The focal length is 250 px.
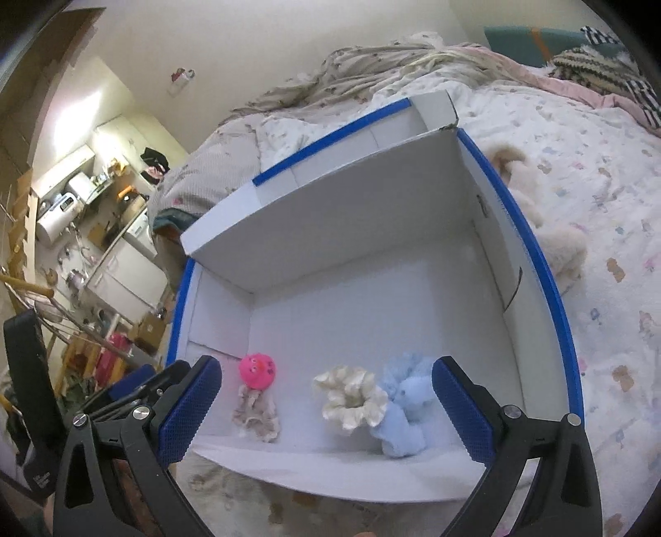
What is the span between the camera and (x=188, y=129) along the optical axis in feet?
4.319

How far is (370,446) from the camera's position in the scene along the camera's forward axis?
0.198m

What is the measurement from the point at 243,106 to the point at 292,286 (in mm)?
1455

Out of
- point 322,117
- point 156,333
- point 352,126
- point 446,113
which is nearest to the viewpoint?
point 446,113

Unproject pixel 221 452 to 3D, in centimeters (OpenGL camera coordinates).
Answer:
(-9.3, -14.4, -17.2)

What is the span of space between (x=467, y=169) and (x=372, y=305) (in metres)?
0.165

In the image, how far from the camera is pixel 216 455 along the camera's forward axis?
159 millimetres

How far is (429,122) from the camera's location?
0.293m

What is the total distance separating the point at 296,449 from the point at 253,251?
0.232m

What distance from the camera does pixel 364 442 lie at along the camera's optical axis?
203 mm

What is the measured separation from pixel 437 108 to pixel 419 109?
0.483ft

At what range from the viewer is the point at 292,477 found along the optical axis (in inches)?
4.90

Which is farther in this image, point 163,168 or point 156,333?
point 163,168

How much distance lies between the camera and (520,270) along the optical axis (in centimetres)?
12.8

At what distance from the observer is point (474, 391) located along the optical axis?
0.249 ft

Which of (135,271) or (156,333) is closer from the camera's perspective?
(156,333)

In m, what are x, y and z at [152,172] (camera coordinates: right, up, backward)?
(-2.213, 1.444, -2.390)

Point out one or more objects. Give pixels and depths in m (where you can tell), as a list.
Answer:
- pink plush ball (257, 371): 0.272 m
- cream plush toy (554, 244)
- cream scrunchie (351, 399): 0.174 m
- light blue scrunchie (407, 407): 0.167 m
- beige scrunchie (256, 415): 0.269 m
- bed (578, 174)
